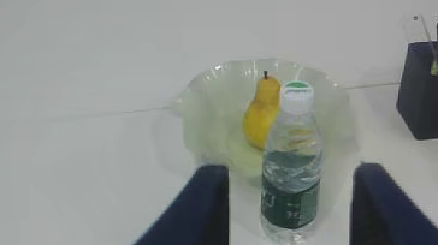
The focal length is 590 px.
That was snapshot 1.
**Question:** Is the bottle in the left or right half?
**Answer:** right

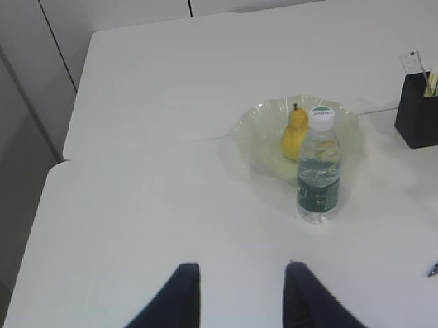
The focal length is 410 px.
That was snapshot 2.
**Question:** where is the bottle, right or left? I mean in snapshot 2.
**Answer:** right

